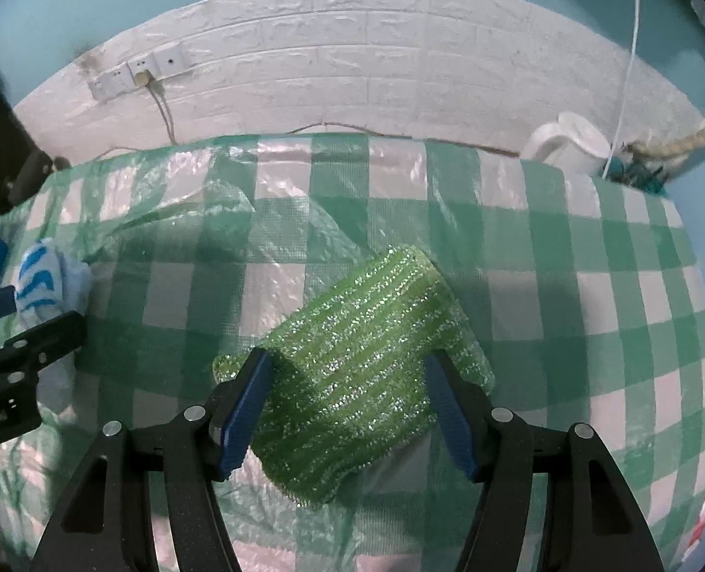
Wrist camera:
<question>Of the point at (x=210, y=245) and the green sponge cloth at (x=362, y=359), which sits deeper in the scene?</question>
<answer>point at (x=210, y=245)</answer>
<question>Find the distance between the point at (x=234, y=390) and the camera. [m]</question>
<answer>0.085</answer>
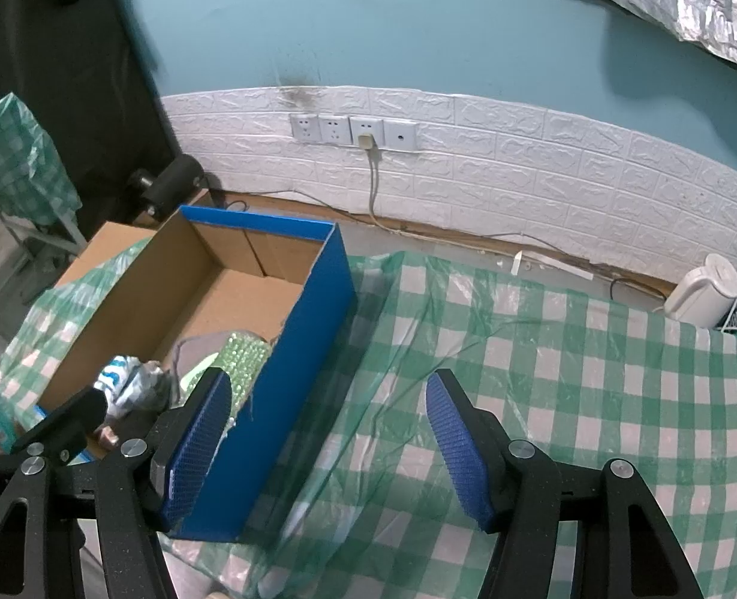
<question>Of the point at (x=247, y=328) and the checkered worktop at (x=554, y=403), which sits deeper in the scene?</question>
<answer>point at (x=247, y=328)</answer>
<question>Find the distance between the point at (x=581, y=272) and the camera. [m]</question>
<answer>0.876</answer>
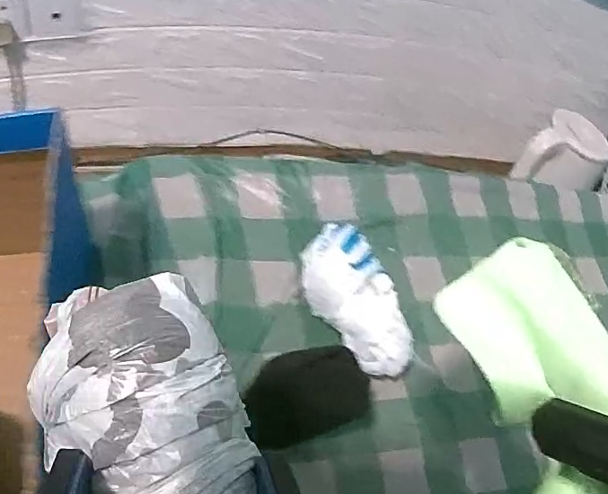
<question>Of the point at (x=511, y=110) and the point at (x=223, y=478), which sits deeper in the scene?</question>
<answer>point at (x=511, y=110)</answer>
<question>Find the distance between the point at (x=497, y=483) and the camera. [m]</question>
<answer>0.308</answer>
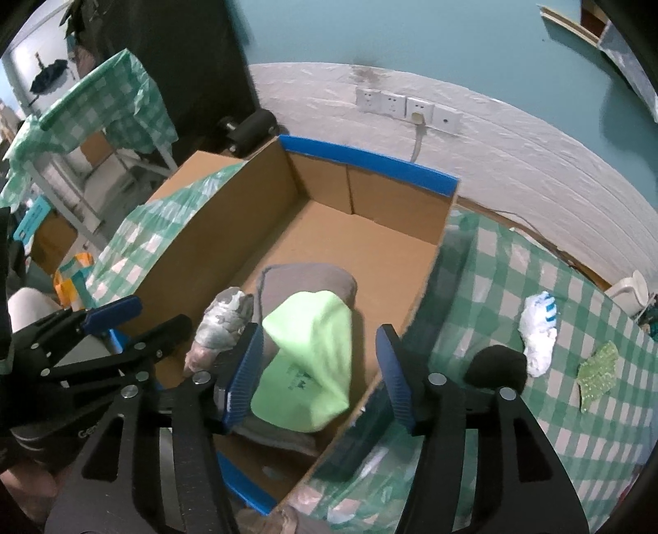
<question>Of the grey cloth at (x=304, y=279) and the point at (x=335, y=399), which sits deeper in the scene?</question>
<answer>grey cloth at (x=304, y=279)</answer>
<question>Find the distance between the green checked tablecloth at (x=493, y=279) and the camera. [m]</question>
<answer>0.255</answer>
